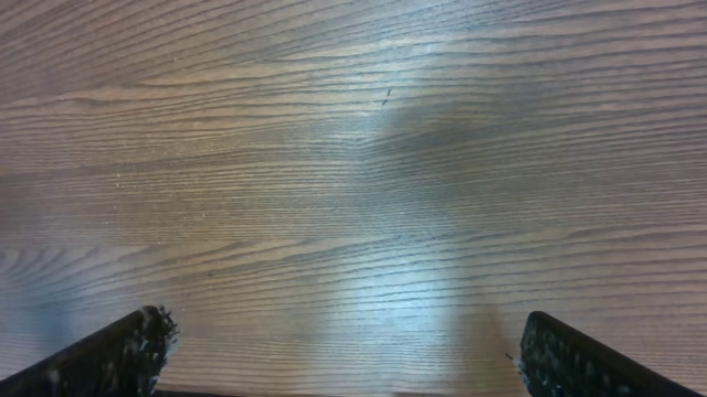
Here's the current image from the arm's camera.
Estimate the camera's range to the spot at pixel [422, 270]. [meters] 0.328
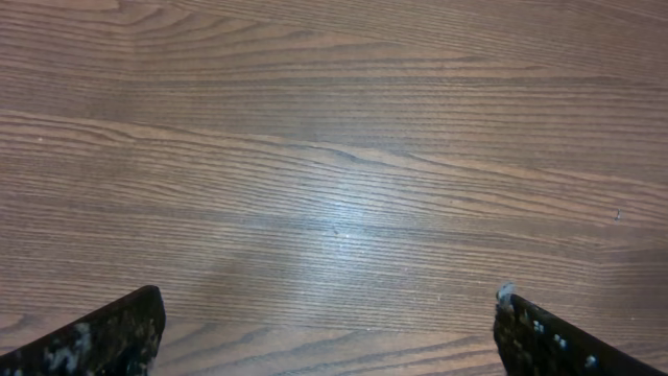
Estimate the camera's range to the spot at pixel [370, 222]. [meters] 0.307
